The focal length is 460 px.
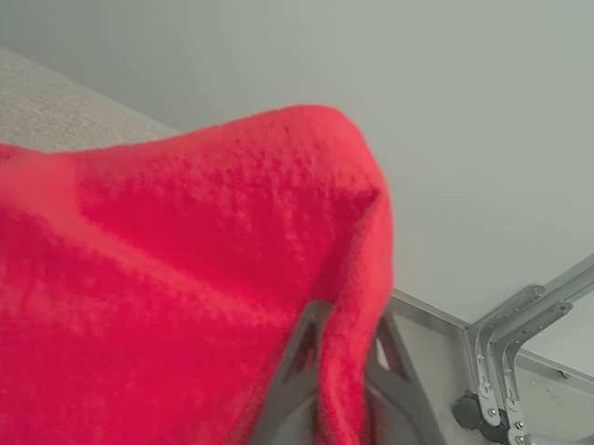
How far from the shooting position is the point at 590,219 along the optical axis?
0.686 meters

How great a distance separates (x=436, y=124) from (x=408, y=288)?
33.1cm

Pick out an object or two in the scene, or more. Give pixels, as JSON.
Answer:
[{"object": "red garment", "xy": [23, 317]}, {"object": "corner bracket", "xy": [511, 362]}]

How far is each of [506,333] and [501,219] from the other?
0.224 metres

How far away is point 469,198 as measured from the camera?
0.681 meters

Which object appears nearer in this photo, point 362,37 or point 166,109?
point 362,37

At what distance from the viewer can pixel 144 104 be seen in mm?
631

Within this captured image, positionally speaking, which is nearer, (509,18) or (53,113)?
(53,113)

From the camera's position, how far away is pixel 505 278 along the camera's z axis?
786 mm

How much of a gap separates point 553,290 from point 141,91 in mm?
725

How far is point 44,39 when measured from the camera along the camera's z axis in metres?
0.589

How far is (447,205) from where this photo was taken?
69.3cm

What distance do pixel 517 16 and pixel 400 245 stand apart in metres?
0.369

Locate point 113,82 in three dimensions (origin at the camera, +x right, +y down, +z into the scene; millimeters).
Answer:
(-233, -177, 618)

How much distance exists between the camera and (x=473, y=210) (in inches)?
27.41

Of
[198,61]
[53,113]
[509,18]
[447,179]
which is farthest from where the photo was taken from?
[447,179]

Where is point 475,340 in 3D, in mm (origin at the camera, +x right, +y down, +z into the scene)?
(327, 216, 794)

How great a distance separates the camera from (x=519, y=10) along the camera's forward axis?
51.4cm
